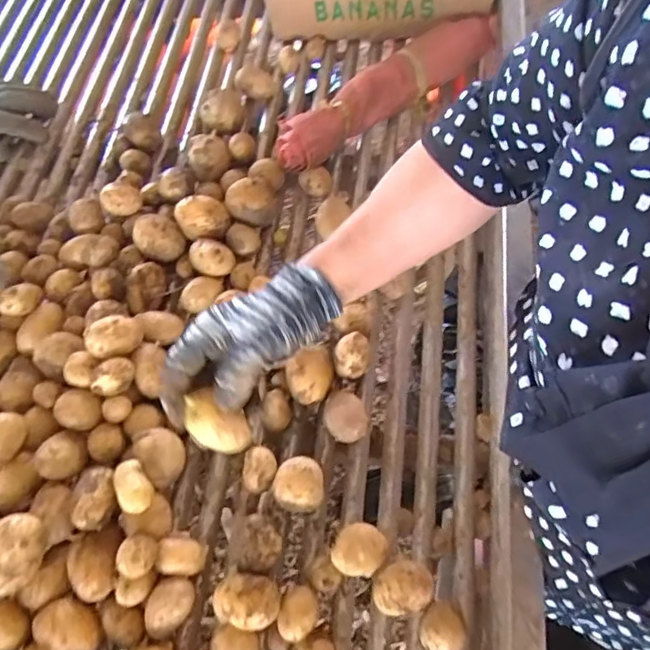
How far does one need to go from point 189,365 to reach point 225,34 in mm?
517

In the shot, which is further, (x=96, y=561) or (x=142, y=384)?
(x=142, y=384)

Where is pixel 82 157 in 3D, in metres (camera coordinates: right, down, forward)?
(-0.305, -0.210, 0.661)

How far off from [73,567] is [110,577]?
0.03 meters

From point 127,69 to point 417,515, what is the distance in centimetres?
68.5

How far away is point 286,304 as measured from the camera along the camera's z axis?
14.89 inches

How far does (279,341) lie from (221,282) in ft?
0.61

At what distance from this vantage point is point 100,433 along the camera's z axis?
46.8 cm

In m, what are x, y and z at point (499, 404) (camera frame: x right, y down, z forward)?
(0.152, 0.069, 0.456)

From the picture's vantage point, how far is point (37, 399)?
1.590ft

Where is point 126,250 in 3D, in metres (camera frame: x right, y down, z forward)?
(-0.210, -0.079, 0.556)

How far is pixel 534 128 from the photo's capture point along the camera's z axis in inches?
12.65

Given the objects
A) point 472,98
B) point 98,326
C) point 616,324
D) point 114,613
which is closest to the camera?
point 616,324

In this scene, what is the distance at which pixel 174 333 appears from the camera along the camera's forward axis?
1.709 ft

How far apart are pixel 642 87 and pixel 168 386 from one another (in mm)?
324

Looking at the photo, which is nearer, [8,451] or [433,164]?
[433,164]

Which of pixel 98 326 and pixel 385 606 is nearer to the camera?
pixel 385 606

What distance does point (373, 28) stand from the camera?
65.8 centimetres

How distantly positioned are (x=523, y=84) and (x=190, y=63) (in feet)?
1.76

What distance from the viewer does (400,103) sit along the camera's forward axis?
0.61 meters

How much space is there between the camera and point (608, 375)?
217mm

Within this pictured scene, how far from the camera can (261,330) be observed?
36.8cm

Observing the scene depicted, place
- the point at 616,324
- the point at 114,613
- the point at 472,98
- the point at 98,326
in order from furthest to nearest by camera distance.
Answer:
the point at 98,326 → the point at 114,613 → the point at 472,98 → the point at 616,324
